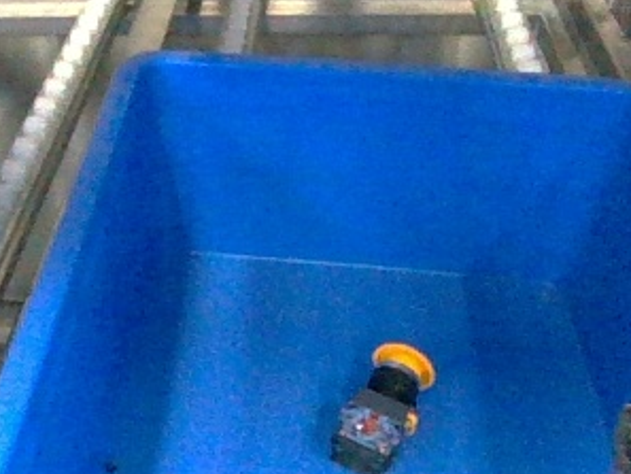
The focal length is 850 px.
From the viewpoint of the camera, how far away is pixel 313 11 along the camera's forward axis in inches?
42.35

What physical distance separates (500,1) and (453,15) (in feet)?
0.21

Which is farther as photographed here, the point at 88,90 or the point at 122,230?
the point at 88,90

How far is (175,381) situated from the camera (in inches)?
21.96

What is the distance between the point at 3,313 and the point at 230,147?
207mm

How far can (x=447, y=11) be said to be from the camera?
1.07 meters

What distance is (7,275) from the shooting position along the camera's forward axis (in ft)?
2.05

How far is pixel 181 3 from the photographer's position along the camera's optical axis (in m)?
1.01

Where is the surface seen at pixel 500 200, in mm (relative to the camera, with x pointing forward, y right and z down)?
(636, 131, -26)

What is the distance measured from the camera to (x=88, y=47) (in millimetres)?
905

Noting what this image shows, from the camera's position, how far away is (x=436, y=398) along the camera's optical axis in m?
0.57

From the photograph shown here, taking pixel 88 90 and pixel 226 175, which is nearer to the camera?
pixel 226 175

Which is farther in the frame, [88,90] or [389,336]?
[88,90]

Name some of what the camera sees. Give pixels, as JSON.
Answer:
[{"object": "box", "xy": [366, 75]}]

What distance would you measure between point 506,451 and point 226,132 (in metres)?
0.28

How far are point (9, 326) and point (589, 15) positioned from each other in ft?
2.43

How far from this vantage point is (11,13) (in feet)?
3.30

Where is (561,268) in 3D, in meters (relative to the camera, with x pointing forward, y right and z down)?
(0.662, 0.181, 0.024)
